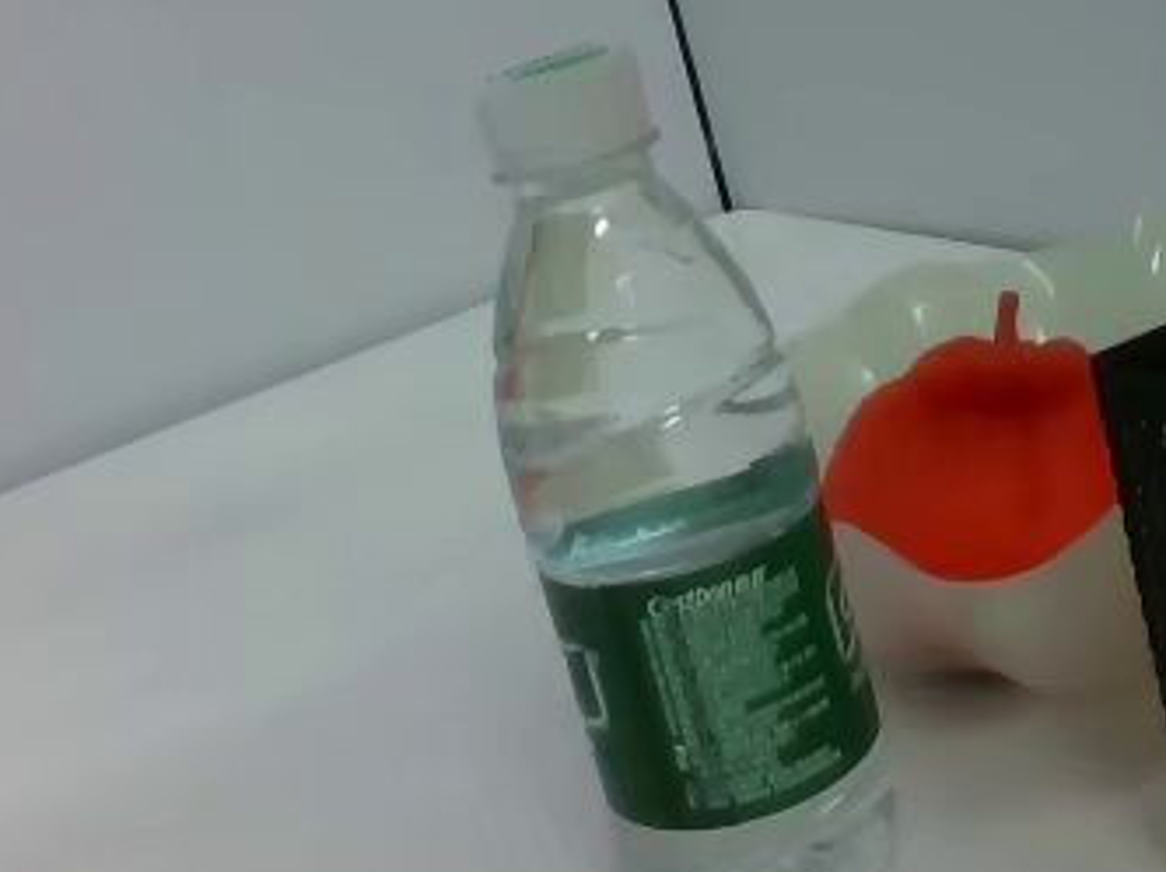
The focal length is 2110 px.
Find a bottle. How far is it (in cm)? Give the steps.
Location: (660, 453)
Edge pixels: (528, 533), (811, 452)
Apparent size = sqrt((811 - 528)**2 + (533 - 452)**2) = 294 px
True size ~ 5.7 cm
Distance from the camera = focal length * true size / apparent size = 2110 * 5.7 / 294 = 40.9 cm
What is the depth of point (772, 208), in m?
0.993
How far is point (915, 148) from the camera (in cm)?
87.5
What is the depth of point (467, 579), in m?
0.650
